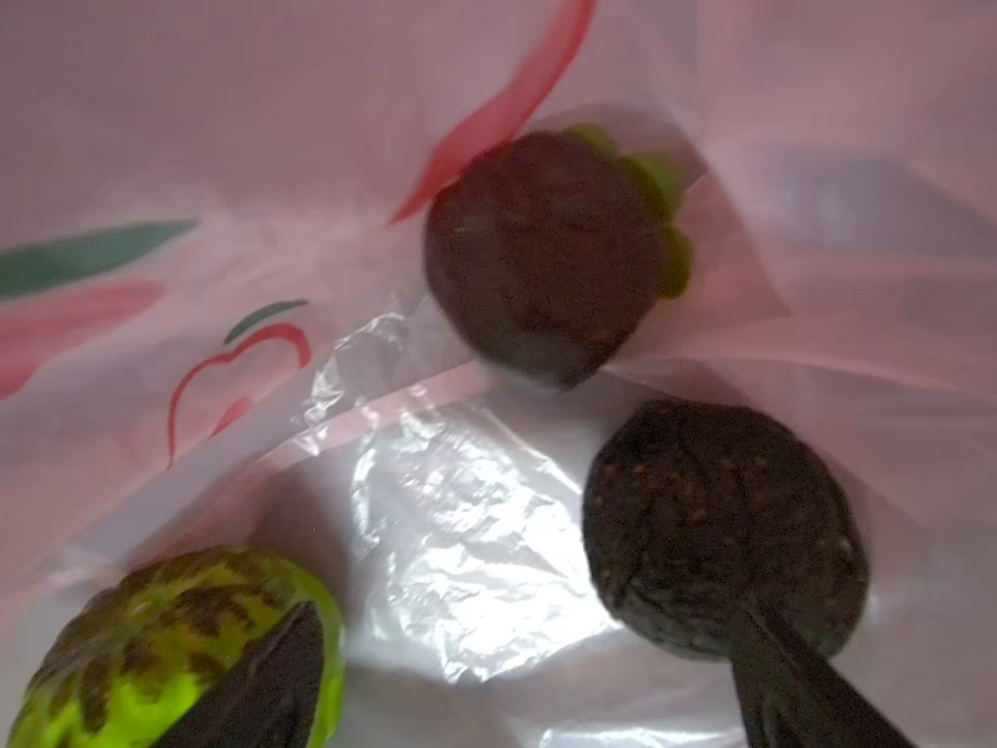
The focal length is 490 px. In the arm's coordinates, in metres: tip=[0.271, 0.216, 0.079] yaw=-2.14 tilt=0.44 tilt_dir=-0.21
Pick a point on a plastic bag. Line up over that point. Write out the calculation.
Plastic bag: at (56, 74)
Where the gripper would land: (550, 501)
Offset right in the image ≈ -0.173 m
Offset up in the image ≈ 0.136 m
Image right, in the arm's axes = (cos(yaw), sin(yaw)) = (cos(-2.14), sin(-2.14)) = (-0.539, -0.842)
Image up, in the arm's axes = (-sin(yaw), cos(yaw)) = (0.842, -0.539)
Move = offset right · image right + offset up · image up = -0.173 · (-0.539, -0.842) + 0.136 · (0.842, -0.539) = (0.208, 0.072) m
Goal = tip + move = (0.271, 0.216) + (0.208, 0.072) = (0.479, 0.288) m
Length of the move = √(0.208² + 0.072²) = 0.220 m
Lined up already (within 0.02 m)? 0.220 ≥ 0.02, so no
